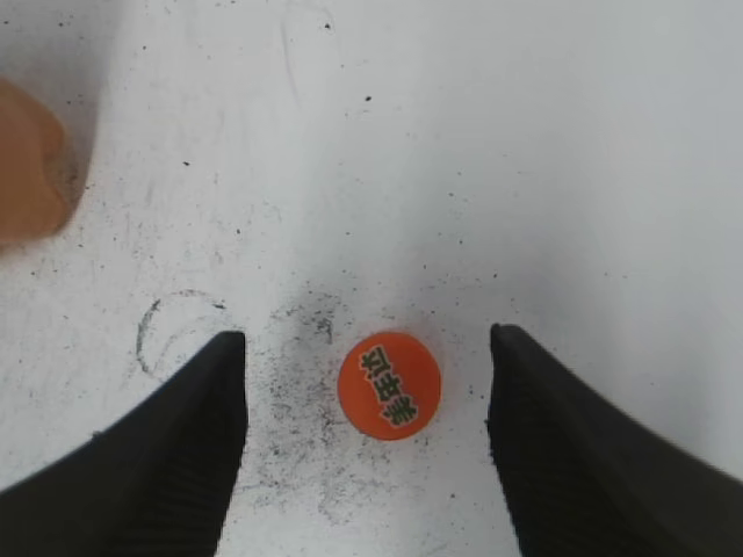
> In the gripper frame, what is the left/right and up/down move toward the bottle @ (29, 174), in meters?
0.090m to the left; 0.029m up
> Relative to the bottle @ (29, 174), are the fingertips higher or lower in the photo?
lower
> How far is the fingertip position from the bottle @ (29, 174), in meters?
0.109m
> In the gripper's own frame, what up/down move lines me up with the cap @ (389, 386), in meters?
0.022m down
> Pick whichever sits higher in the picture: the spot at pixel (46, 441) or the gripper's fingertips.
the gripper's fingertips
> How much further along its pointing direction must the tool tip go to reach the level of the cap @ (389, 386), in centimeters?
2.6cm
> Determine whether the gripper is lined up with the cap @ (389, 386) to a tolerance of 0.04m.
yes
